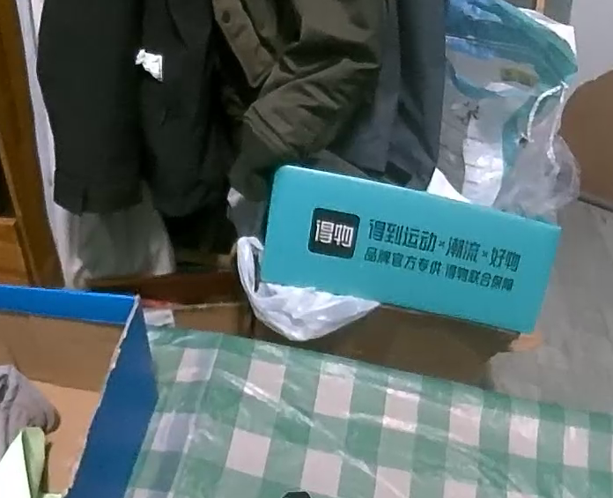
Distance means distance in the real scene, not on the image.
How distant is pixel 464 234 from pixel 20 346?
472mm

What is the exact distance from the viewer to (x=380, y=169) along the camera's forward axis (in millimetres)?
631

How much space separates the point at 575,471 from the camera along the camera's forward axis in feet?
1.394

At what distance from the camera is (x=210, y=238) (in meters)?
0.995

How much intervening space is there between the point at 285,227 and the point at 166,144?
18.4 cm

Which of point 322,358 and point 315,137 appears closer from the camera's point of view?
point 322,358

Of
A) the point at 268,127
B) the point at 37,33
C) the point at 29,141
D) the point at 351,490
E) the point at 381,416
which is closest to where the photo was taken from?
the point at 351,490

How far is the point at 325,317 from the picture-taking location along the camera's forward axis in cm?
61.7

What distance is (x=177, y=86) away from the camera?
2.034ft

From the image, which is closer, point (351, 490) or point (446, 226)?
point (351, 490)

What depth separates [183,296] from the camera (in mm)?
912

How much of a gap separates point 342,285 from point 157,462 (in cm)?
31.7

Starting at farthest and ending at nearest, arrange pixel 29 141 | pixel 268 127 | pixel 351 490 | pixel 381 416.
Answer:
pixel 29 141
pixel 268 127
pixel 381 416
pixel 351 490

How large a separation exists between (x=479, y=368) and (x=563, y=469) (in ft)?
0.993

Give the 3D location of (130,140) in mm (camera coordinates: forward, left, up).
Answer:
(644, 209, 139)

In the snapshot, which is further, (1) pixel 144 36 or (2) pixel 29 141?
(2) pixel 29 141

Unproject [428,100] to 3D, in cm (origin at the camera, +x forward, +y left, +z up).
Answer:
(56.6, -13.8, 16.1)

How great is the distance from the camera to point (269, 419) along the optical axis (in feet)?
1.371

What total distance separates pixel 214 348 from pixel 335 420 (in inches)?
4.72

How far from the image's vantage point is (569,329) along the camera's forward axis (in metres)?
1.161

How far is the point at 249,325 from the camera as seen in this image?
835 millimetres

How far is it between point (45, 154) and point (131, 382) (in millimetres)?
518

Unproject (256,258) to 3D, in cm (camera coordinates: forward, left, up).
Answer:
(63.8, 5.8, -1.2)
